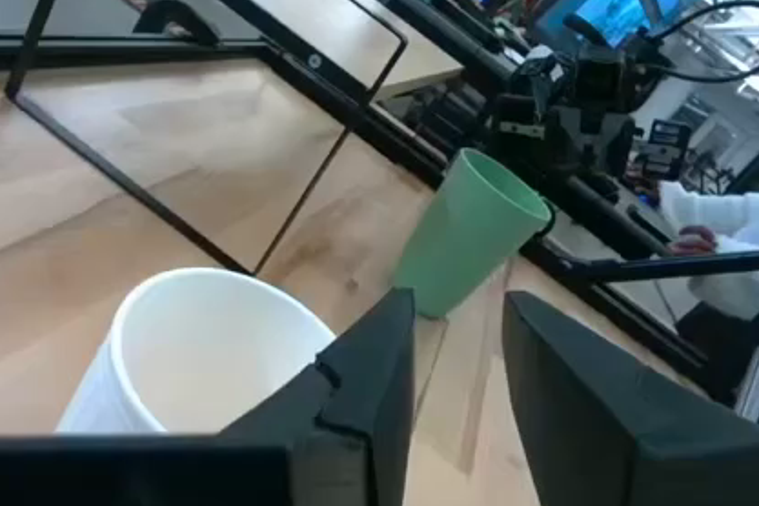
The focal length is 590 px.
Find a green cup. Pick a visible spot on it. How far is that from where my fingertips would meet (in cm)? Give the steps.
Where the fingertips would meet: at (461, 315), depth ≈ 11.0 cm
Green cup: at (485, 213), depth ≈ 52.1 cm
Forward = object depth − fingertip depth = 52.1 − 11.0 = 41.1 cm
Right of the fingertips ≈ 5.8 cm
Down from the fingertips ≈ -1.8 cm
Total distance = √(forward² + right² + down²) = √(41.1² + 5.8² + (-1.8)²) = 41.5 cm
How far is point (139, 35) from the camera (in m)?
0.641
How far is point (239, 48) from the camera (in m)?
0.822
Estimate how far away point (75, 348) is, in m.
0.314
